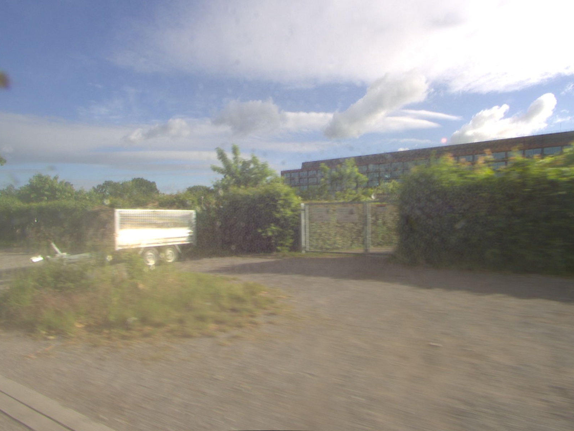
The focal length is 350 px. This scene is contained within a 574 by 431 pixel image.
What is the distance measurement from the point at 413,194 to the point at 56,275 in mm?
7281

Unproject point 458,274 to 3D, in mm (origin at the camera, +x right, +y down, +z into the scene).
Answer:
(3374, 1118, 7140)

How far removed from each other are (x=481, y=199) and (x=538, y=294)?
2645 millimetres

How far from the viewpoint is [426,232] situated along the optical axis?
8203mm

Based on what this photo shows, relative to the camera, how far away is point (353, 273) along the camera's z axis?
737 cm

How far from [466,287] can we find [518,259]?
6.29 ft

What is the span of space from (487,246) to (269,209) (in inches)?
218

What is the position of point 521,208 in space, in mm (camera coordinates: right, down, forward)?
(4659, -140, 7280)

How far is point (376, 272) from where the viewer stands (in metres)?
7.42

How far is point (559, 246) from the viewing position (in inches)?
272

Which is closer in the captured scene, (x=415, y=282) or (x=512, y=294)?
(x=512, y=294)

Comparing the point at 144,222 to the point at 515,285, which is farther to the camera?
the point at 144,222

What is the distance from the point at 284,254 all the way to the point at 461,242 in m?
4.63

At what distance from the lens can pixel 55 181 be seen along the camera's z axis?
69.1ft

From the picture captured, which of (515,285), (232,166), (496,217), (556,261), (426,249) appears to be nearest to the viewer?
(515,285)

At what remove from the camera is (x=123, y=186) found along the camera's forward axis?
20045mm

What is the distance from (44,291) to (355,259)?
710cm

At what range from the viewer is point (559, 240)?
276 inches

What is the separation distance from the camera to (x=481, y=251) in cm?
750

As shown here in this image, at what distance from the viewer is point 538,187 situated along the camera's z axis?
7.22 metres

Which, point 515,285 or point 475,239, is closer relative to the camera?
point 515,285

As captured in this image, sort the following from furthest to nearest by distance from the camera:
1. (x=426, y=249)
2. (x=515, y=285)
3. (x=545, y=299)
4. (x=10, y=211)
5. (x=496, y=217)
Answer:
(x=10, y=211) → (x=426, y=249) → (x=496, y=217) → (x=515, y=285) → (x=545, y=299)

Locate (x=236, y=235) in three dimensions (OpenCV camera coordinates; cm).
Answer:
(-181, 68, 1249)
